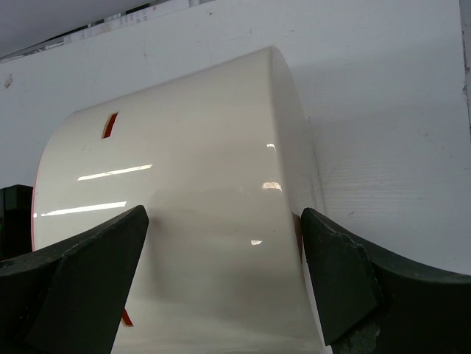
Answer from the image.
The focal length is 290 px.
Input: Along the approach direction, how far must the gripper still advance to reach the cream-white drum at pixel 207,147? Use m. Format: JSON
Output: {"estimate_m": 0.022}
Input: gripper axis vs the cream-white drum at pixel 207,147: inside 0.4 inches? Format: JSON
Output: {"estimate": false}
